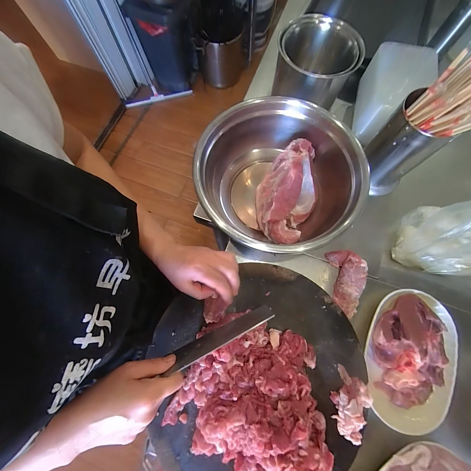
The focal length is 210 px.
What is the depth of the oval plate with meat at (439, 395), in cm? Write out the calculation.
Edge pixels: (410, 289), (410, 435)
Real size ≈ 24.6 cm
Size in the image = 435 − 289 = 146 px
Depth = focal length × real size ÷ size in the image = 210 × 24.6 ÷ 146 = 35.4 cm
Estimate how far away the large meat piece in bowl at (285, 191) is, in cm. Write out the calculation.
Edge pixels: (292, 141), (292, 243)
Real size ≈ 19.8 cm
Size in the image = 243 − 141 = 102 px
Depth = focal length × real size ÷ size in the image = 210 × 19.8 ÷ 102 = 40.8 cm
